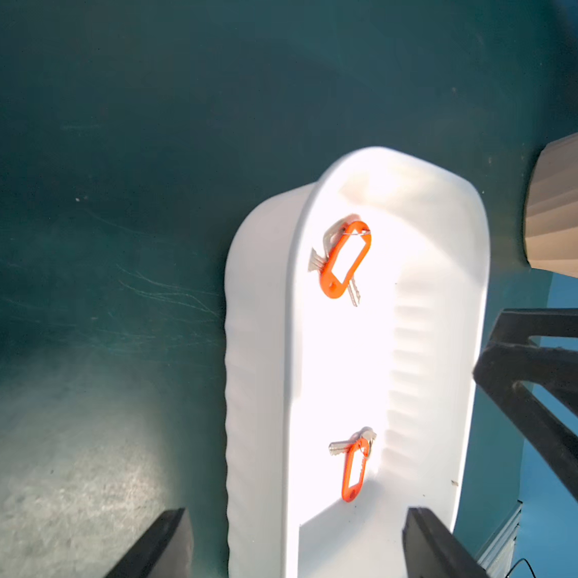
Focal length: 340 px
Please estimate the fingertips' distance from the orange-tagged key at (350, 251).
~14.2 centimetres.
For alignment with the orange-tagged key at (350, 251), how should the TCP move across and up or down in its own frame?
Right: 3.1 centimetres, up: 2.4 centimetres.
